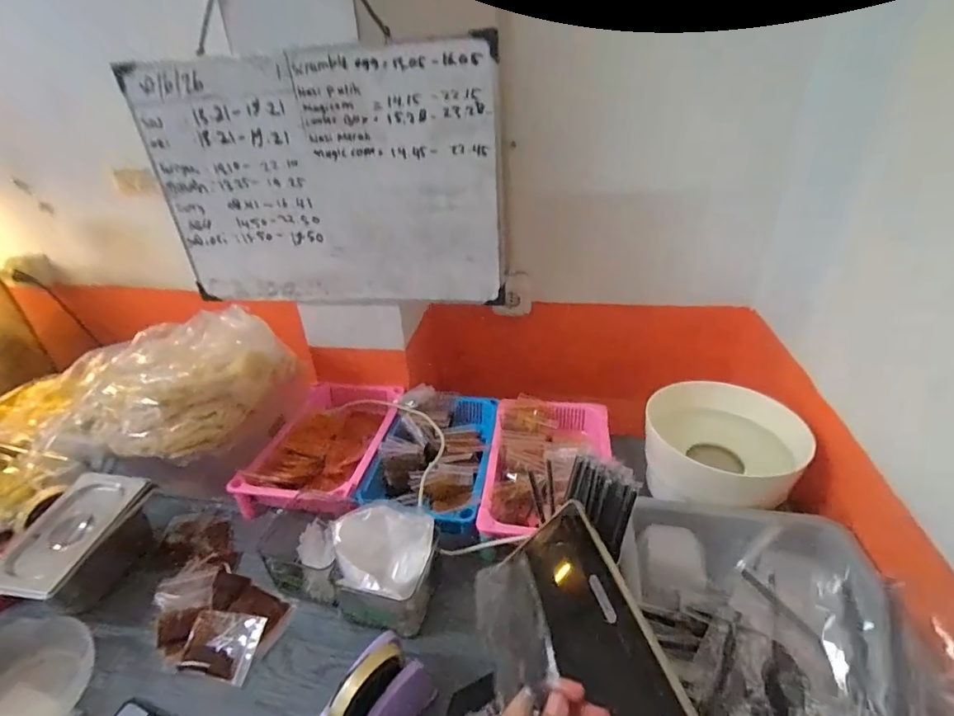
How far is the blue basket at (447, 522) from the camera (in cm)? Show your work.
Endpoints: (454, 396), (454, 547)
Actual size ≈ 25.9 cm
Apparent size = 547 - 396 = 151 px
Focal length ≈ 470 px
Distance from the camera = focal length * actual size / apparent size = 470 * 25.9 / 151 = 80.6 cm
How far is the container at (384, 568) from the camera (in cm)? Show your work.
Endpoints: (385, 500), (385, 629)
Actual size ≈ 16.8 cm
Apparent size = 629 - 500 = 129 px
Distance from the camera = focal length * actual size / apparent size = 470 * 16.8 / 129 = 61.2 cm
